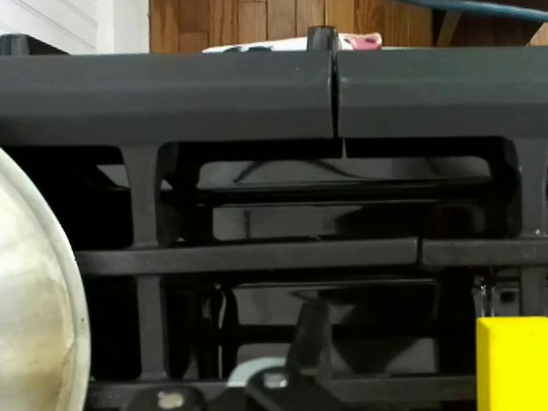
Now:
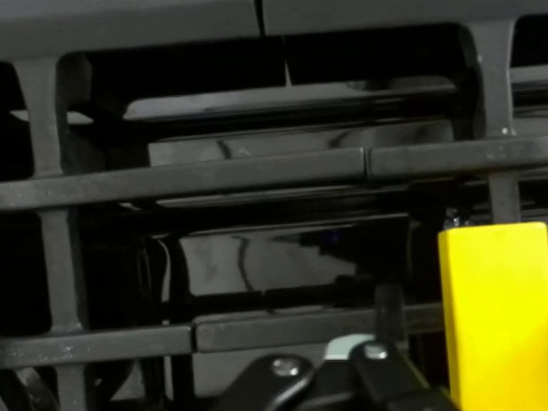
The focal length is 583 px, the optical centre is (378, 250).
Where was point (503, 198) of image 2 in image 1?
[533, 289]
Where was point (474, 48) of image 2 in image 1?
[516, 159]
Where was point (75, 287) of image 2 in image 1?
[163, 341]
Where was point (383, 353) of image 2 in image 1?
on the gripper
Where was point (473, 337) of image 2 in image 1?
out of view
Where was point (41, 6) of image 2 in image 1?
[149, 104]
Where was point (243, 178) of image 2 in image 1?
[313, 260]
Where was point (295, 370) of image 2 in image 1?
on the gripper
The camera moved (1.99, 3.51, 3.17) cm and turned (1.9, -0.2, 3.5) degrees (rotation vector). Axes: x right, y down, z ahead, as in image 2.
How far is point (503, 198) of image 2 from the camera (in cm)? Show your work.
In image 1: (533, 289)
Lens distortion: small
Corrected for the turn = (533, 289) rotated by (-1.9, 0.2, -3.5) degrees = (538, 299)
Parallax in y = 299 - 198 = 101 px
Pixels from centre = 299 - 250 = 49 px
Depth = (focal length · move down - pixels from centre · move ahead) / parallax = (583 · 3.51 - 49 · 3.17) / 101 = (2046.33 - 155.33) / 101 = 1891 / 101 = 18.7 cm
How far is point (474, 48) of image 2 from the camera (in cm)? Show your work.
In image 1: (516, 159)
Lens distortion: small
Corrected for the turn = (516, 159) rotated by (-1.9, 0.2, -3.5) degrees = (512, 170)
Parallax in y = 170 - 48 = 122 px
Pixels from centre = 170 - 250 = -80 px
Depth = (focal length · move down - pixels from centre · move ahead) / parallax = (583 · 3.51 - (-80) · 3.17) / 122 = (2046.33 - (-253.6)) / 122 = 2299.93 / 122 = 18.9 cm
